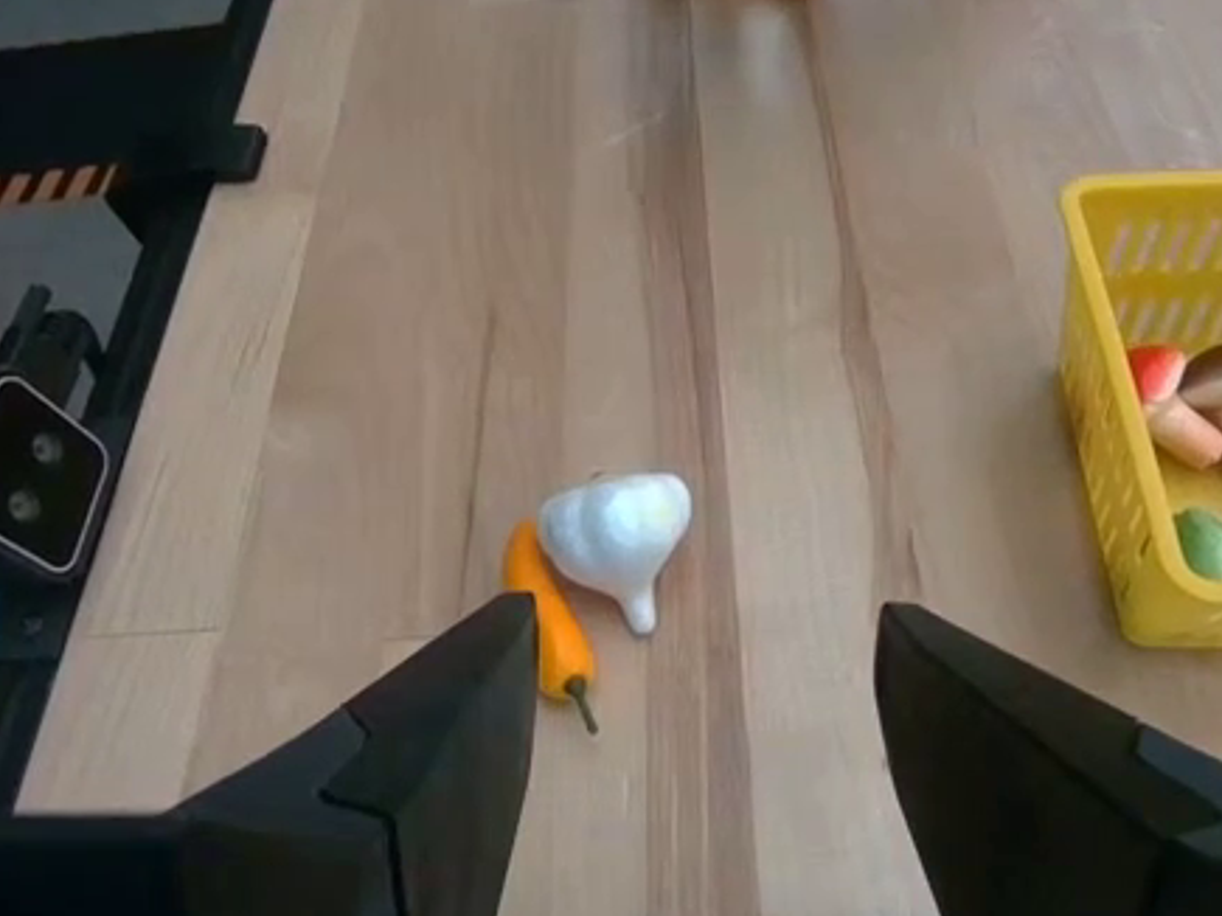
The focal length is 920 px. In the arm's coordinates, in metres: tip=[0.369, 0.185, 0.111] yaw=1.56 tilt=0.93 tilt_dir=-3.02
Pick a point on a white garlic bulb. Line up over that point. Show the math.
White garlic bulb: pixel (619, 538)
Spot straight below the gripper: (767, 833)
Gap right in the image: about -0.028 m
Gap up in the image: about 0.061 m
Image right, in the arm's axes = (cos(yaw), sin(yaw)) = (cos(1.56), sin(1.56)) = (0.011, 1.000)
Image up, in the arm's axes = (-sin(yaw), cos(yaw)) = (-1.000, 0.011)
Move = gap right * image right + gap up * image up = -0.028 * (0.011, 1.000) + 0.061 * (-1.000, 0.011) = (-0.061, -0.027) m
New position = tip + move = (0.369, 0.185) + (-0.061, -0.027) = (0.308, 0.158) m
Distance to move = sqrt((-0.061)^2 + (-0.027)^2) = 0.067 m
Already lined up (within 0.02 m)? 0.067 >= 0.02, so no
